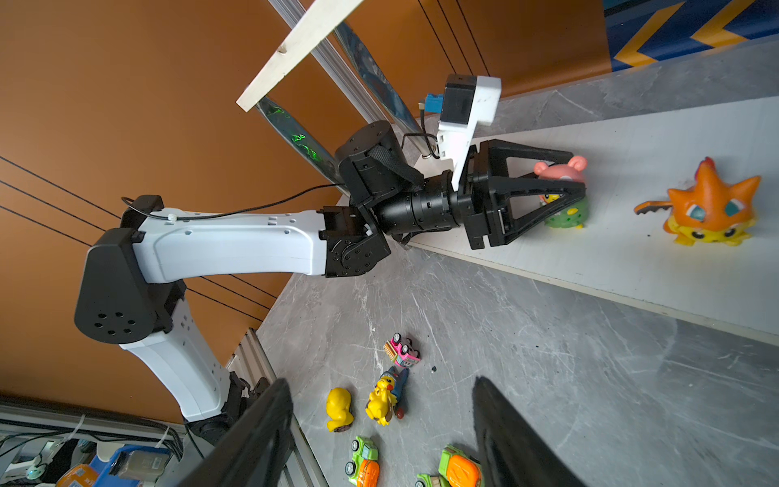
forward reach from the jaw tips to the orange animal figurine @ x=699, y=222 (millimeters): 101
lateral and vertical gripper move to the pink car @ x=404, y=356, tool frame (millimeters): right by 36 and down by 223
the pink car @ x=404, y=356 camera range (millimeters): 378
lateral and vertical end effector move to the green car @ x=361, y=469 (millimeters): left by 21 and down by 306
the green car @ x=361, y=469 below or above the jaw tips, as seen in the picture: below
